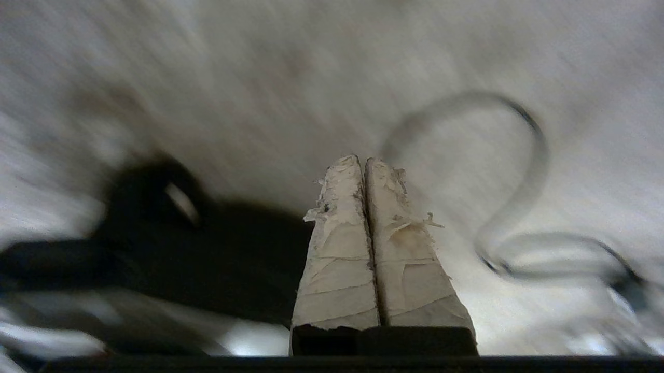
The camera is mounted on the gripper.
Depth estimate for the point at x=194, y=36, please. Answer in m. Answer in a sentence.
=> The point at x=194, y=36 appears at a camera distance of 0.380 m.
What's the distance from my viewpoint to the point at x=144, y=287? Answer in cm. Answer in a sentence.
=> Seen from the camera, the point at x=144, y=287 lies at a depth of 31.8 cm.
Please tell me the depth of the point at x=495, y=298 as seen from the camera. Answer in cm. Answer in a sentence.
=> The point at x=495, y=298 sits 65.3 cm from the camera.
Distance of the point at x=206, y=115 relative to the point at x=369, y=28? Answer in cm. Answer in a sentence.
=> The segment joining the point at x=369, y=28 and the point at x=206, y=115 has a length of 23.9 cm.
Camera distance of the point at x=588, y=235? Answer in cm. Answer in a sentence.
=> Measured from the camera, the point at x=588, y=235 is 52.8 cm away.
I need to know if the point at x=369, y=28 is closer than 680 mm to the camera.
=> Yep
